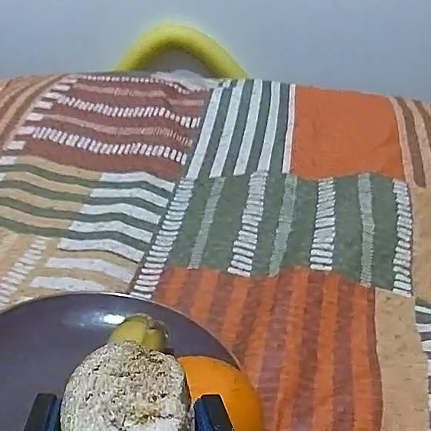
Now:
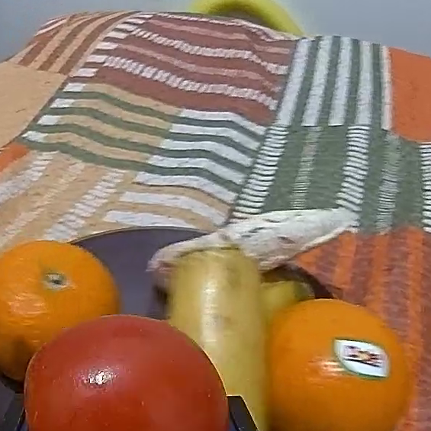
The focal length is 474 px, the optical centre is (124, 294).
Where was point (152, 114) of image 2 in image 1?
[74, 181]
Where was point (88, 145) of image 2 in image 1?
[19, 216]
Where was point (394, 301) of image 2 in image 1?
[275, 338]
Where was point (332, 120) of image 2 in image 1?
[237, 168]
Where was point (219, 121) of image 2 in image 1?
[133, 182]
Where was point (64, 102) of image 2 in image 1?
out of view
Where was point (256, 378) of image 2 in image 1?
hidden
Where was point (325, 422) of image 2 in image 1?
out of view
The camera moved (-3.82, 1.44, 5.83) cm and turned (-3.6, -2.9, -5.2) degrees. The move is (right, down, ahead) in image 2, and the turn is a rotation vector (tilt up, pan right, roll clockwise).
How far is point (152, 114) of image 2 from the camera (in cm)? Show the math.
Same point in image 1: (74, 181)
Lens distortion: too large to triangulate
Depth ≈ 38.8 cm
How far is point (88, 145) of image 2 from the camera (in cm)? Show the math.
Same point in image 1: (19, 216)
Lens distortion: too large to triangulate
Depth ≈ 36.9 cm
